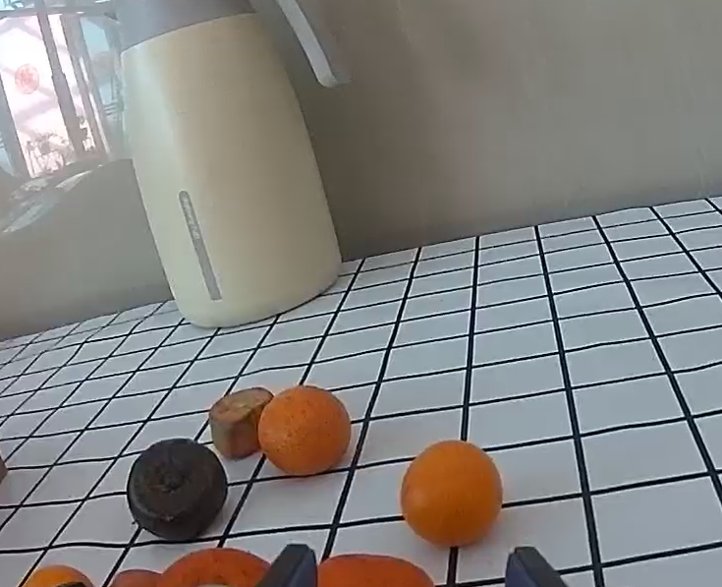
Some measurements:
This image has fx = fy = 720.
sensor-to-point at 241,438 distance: 33.3 centimeters
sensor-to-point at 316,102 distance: 60.4 centimeters
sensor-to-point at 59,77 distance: 64.0 centimeters
